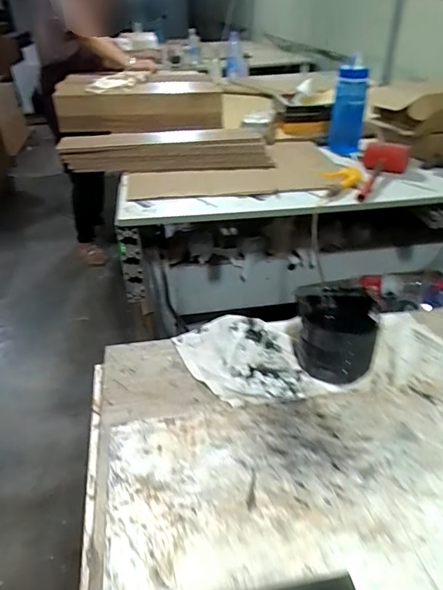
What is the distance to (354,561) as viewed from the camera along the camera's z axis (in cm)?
39.1

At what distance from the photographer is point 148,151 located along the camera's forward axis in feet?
4.408

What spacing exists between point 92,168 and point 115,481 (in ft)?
3.864

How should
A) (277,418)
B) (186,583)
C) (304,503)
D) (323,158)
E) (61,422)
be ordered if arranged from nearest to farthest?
1. (186,583)
2. (304,503)
3. (277,418)
4. (323,158)
5. (61,422)

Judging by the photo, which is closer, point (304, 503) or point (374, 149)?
point (304, 503)

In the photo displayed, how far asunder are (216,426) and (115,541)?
16.1 centimetres

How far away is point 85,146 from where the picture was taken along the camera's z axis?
1393 mm

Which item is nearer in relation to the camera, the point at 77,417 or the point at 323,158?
the point at 323,158

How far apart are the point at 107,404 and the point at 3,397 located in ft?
4.797

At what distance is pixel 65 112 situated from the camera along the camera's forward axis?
1.734 m

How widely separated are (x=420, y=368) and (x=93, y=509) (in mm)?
449

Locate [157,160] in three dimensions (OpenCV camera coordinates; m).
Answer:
(-0.200, -0.418, 1.351)

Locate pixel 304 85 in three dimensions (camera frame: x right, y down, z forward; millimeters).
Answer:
(304, -765, 1582)

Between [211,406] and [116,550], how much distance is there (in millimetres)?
189

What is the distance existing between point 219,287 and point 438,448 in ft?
3.861

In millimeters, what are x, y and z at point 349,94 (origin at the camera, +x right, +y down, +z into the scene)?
(393, -617, 1329)

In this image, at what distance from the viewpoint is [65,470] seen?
150.0cm

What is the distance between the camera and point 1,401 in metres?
1.762

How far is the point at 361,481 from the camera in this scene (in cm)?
45.6

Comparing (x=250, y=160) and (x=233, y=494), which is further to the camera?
(x=250, y=160)

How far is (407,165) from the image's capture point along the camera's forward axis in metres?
1.350

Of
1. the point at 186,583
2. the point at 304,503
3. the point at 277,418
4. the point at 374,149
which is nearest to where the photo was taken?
the point at 186,583

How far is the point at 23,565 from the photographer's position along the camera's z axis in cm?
131.3
